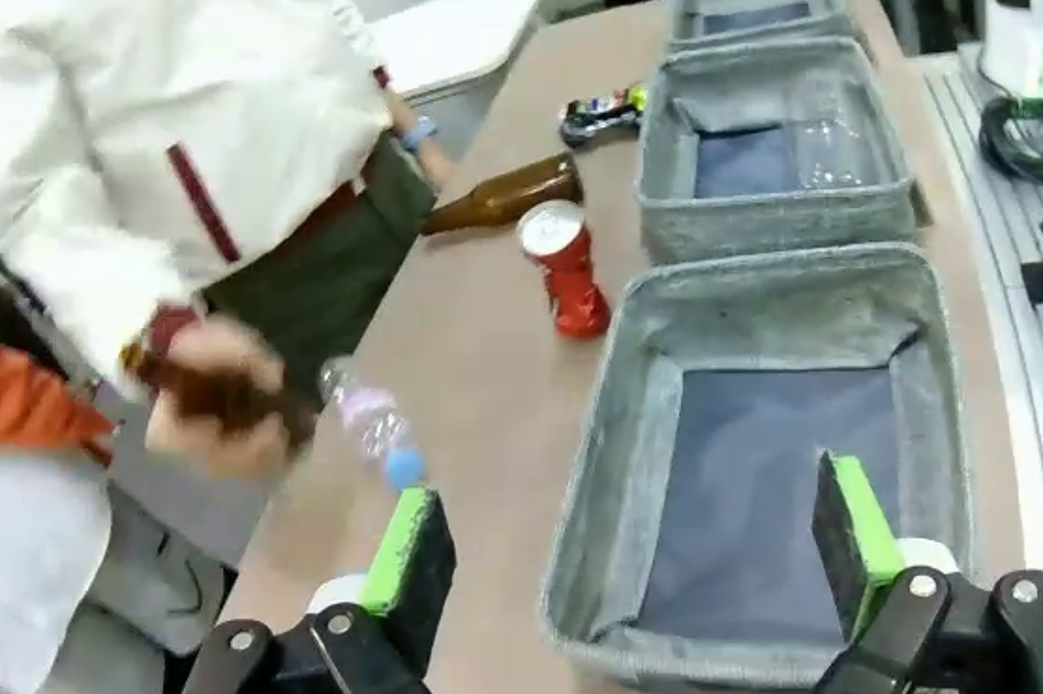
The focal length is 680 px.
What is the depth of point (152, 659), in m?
0.856
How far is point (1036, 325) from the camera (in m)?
0.537
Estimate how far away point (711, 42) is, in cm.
71.2
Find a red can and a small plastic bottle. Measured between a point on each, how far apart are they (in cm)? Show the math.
Red can: at (556, 241), depth ≈ 50.3 cm
Small plastic bottle: at (372, 421), depth ≈ 54.7 cm
Difference in the image plane ≈ 20.5 cm
Depth difference = 54.7 - 50.3 = 4.4 cm
Total distance = sqrt(difference in the image plane^2 + depth difference^2) = sqrt(20.5^2 + 4.4^2) = 21.0 cm
